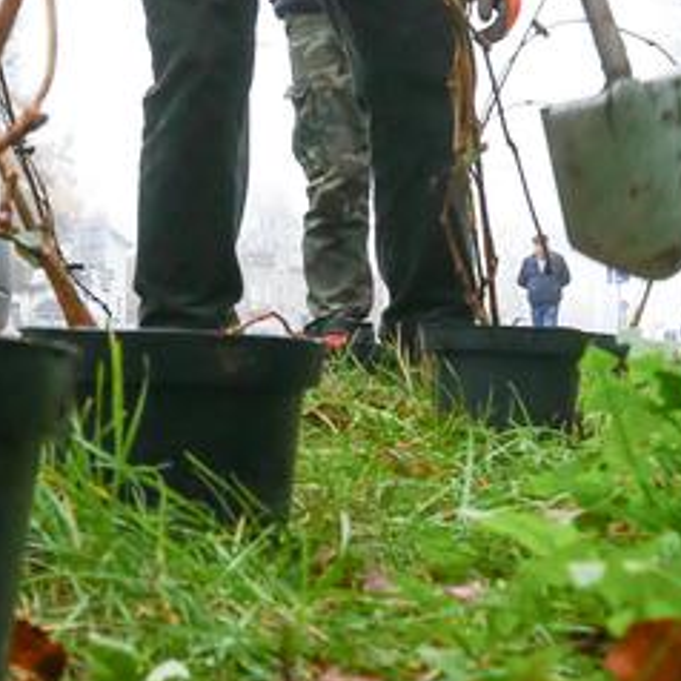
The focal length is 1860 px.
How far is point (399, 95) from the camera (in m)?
2.55
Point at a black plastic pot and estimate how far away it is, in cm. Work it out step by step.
Location: (196, 410)
Opposite edges: (27, 330), (299, 447)
Span in pixels = sqrt((299 - 27)**2 + (447 - 330)**2) = 296 px
True span ~ 26.8 cm
Distance from the camera = focal length * true span / span in pixels = 1860 * 26.8 / 296 = 168.4 cm
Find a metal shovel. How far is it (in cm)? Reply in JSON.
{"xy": [630, 118], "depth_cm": 212.7}
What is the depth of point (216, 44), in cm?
223.8
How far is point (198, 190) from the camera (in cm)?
223.2
